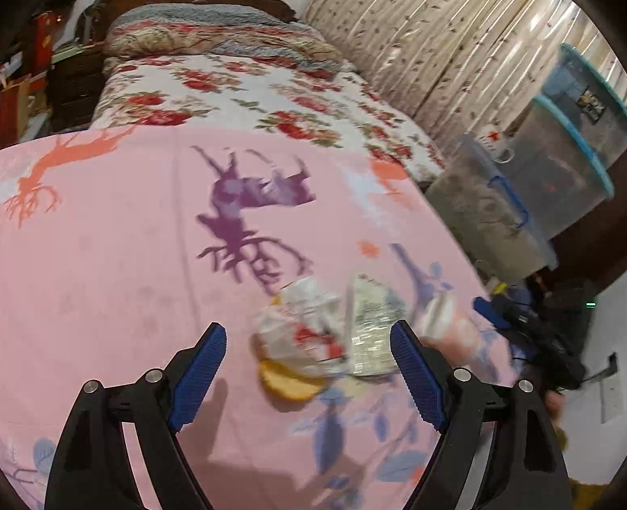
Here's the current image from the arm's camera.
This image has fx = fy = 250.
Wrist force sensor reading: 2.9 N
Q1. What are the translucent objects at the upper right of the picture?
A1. They are translucent plastic storage containers.

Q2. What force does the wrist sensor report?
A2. 2.9 N

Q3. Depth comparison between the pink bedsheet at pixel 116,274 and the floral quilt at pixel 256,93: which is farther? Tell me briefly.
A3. I think the floral quilt.

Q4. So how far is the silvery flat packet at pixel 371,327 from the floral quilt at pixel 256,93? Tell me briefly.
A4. Approximately 78.6 cm.

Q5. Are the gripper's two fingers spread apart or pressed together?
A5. The two fingers of the gripper are spread apart.

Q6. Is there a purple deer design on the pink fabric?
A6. Yes, a purple deer design is printed on the pink fabric.

